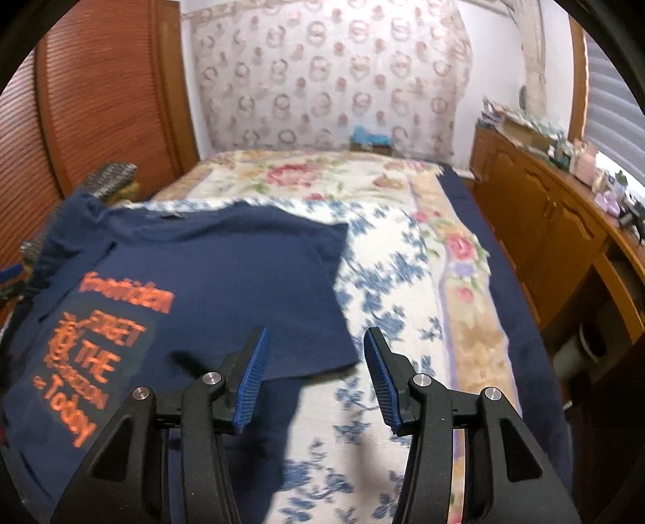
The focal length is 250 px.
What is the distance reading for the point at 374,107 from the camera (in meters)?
1.613

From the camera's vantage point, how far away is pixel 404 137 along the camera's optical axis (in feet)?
5.590

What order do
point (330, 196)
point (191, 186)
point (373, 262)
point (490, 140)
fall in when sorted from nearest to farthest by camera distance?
point (373, 262) → point (330, 196) → point (191, 186) → point (490, 140)

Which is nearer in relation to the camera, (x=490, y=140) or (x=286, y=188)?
(x=286, y=188)

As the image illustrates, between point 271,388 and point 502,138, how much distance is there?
73.66 inches

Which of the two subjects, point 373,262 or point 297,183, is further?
point 297,183

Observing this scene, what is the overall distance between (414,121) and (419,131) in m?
0.088

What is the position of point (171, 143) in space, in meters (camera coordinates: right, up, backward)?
(-0.820, 0.706, -1.115)

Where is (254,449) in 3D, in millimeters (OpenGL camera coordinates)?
(-38, -113, -121)

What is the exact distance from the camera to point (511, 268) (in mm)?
606

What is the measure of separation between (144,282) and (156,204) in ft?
0.740

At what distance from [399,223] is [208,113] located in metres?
2.293

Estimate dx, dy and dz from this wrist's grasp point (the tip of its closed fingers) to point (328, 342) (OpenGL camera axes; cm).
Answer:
(0.8, -1.7, -4.4)

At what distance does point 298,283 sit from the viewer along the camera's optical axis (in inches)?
8.71

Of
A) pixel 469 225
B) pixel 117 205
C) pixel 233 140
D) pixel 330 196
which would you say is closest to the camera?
pixel 117 205

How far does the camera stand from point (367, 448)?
0.404ft

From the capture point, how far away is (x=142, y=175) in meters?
0.965

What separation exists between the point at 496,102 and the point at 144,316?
2.304 m

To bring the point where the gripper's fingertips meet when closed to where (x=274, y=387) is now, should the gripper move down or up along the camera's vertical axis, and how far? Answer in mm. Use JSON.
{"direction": "down", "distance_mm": 44}

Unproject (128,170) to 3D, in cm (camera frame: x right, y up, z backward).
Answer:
(-40.5, 21.1, -39.7)

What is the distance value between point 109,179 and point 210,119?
1.958 m

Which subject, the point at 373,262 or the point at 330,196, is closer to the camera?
the point at 373,262

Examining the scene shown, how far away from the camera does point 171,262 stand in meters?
0.254

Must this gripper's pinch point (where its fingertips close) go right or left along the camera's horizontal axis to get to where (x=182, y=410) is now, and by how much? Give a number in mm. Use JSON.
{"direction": "left", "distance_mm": 40}

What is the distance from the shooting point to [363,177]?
1069 millimetres

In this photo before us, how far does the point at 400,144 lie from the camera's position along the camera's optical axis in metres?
1.748

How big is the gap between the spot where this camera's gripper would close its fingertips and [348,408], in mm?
62
